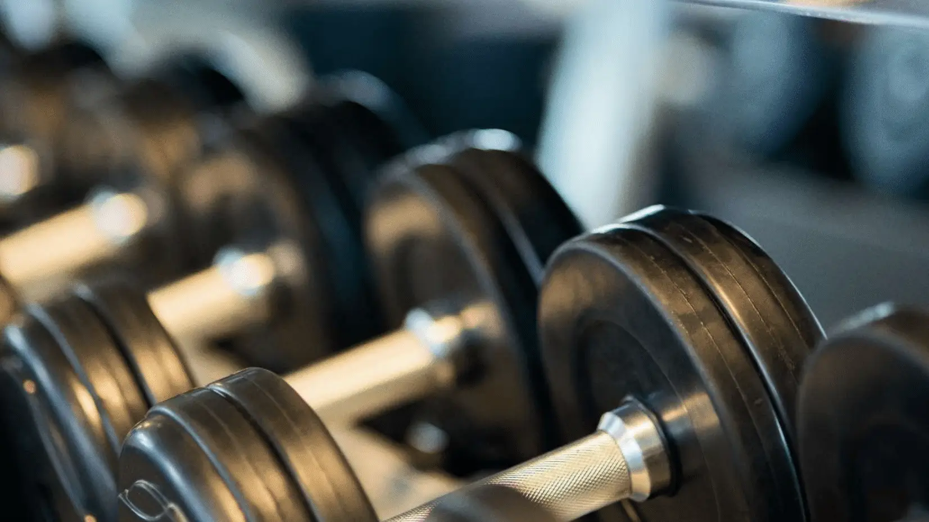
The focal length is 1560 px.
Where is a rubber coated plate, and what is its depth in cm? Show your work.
Pixel: (471, 281)
Edges: (418, 150), (521, 460)
Apparent size = sqrt((521 - 418)**2 + (460 - 150)**2) = 327 px
Real size ~ 17.3 cm
Distance from the camera = focal length * real size / apparent size = 1560 * 17.3 / 327 = 82.5 cm
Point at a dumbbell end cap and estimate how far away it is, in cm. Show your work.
Pixel: (640, 448)
Edges: (623, 401), (658, 493)
Apparent size = sqrt((658 - 623)**2 + (493 - 401)**2) = 98 px
Real size ~ 4.4 cm
Distance from the camera = focal length * real size / apparent size = 1560 * 4.4 / 98 = 70.0 cm
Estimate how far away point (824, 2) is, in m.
0.61
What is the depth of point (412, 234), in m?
0.86
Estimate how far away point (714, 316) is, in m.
0.66
